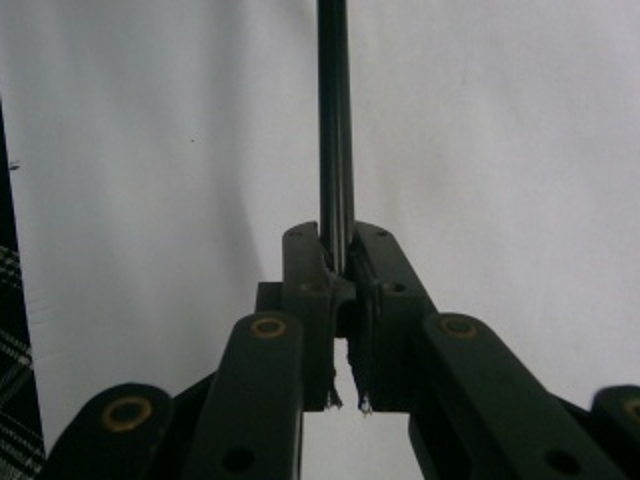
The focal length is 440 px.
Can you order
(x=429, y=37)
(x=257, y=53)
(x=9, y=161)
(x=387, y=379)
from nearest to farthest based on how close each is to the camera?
(x=387, y=379) < (x=9, y=161) < (x=257, y=53) < (x=429, y=37)

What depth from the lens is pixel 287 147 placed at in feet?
0.553

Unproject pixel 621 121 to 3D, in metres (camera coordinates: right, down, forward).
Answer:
(0.140, -0.056, 0.210)

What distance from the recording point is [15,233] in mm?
140

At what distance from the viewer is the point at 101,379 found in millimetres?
136

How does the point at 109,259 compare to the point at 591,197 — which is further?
the point at 591,197

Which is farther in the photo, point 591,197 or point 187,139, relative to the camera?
point 591,197

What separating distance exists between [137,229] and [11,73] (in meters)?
0.074

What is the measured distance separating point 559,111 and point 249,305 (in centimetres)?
16.4

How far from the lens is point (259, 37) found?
17.6 cm

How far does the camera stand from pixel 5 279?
18.3cm

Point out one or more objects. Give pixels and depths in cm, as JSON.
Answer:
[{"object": "shaft", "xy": [333, 121], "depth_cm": 9.5}]

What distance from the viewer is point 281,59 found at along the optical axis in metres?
0.176

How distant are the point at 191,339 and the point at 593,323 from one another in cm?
15.9

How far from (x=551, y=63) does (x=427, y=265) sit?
0.392ft

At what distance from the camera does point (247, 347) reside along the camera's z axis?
67 millimetres

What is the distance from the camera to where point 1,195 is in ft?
0.596

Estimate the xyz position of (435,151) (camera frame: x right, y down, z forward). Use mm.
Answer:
(47, -37, 183)
